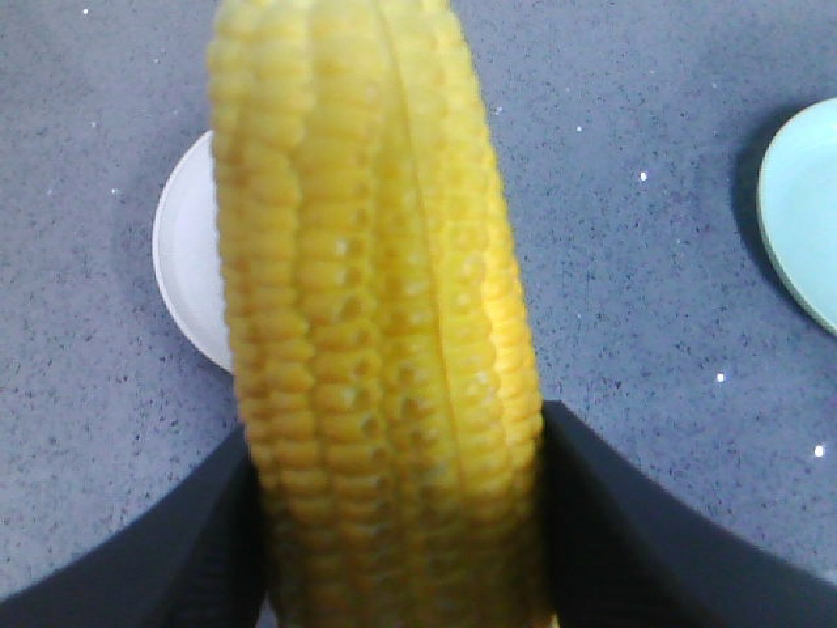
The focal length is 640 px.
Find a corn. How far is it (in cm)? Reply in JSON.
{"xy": [387, 393], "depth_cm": 8.9}
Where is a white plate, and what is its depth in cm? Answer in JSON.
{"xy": [185, 238], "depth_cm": 39.1}
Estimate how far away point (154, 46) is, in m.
0.46
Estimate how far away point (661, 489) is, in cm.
8.6
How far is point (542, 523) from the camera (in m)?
0.10
